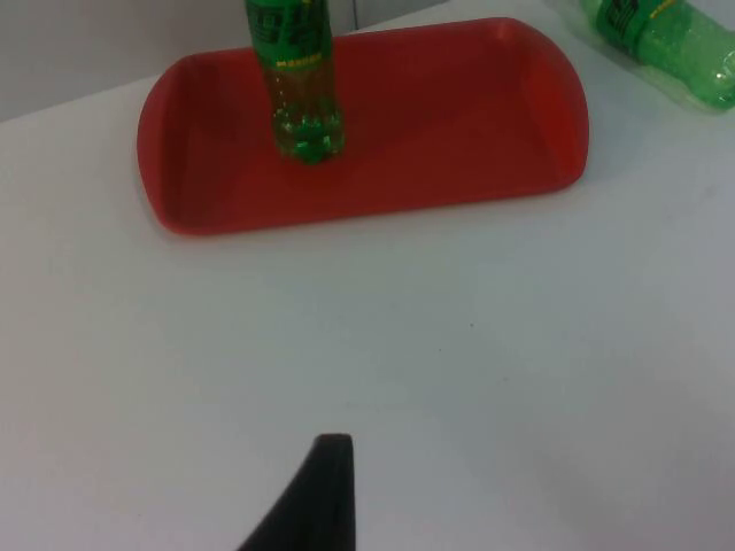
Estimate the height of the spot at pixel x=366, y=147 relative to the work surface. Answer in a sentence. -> It's 0.0 inches up.
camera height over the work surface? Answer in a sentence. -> The camera is at 15.7 inches.
